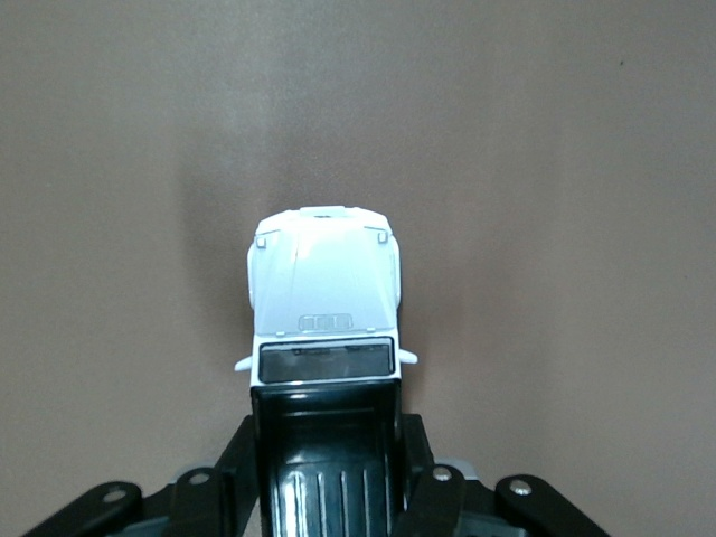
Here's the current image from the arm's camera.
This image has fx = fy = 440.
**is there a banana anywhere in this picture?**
no, there's no banana in view.

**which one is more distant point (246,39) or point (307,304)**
point (246,39)

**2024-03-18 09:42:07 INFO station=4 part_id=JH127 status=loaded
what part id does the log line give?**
JH127

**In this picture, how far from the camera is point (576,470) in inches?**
7.2 inches

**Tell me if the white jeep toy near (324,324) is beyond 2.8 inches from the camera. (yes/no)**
yes

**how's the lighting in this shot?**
dim overall, with soft shadows and some glare

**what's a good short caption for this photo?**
toy truck between black gripper fingers

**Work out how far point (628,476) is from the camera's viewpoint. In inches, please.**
7.2 inches

